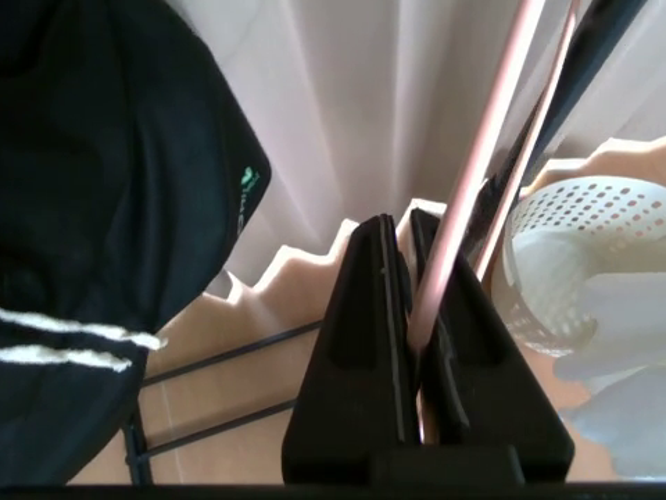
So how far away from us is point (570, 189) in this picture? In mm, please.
976
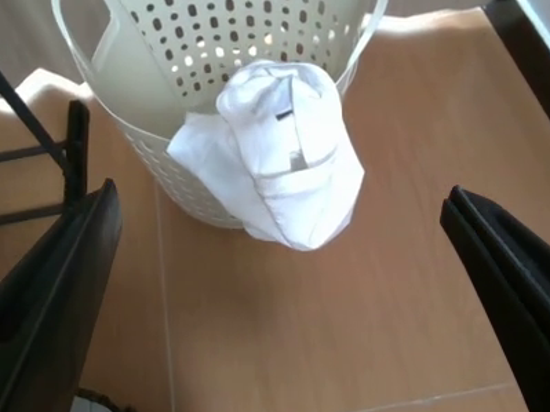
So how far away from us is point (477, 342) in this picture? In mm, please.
739
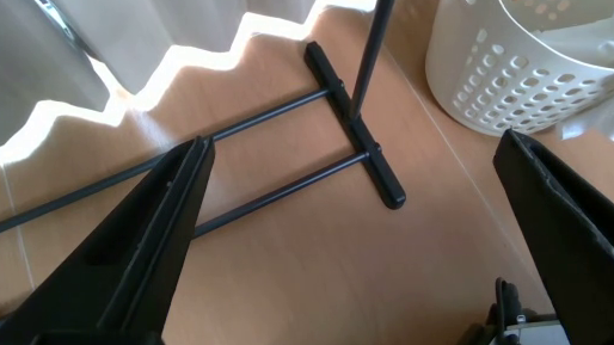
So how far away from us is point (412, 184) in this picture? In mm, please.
791
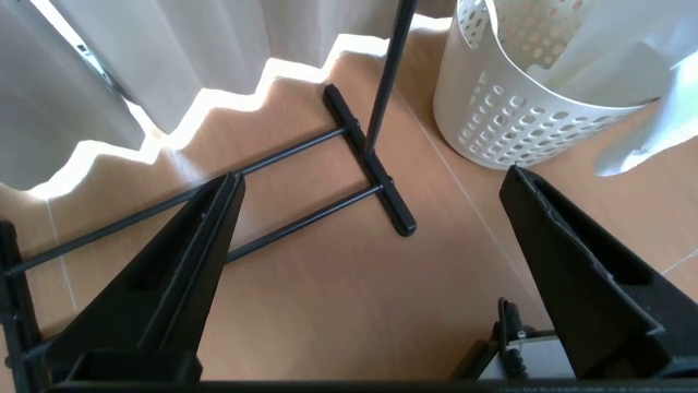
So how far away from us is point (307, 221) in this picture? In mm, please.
767
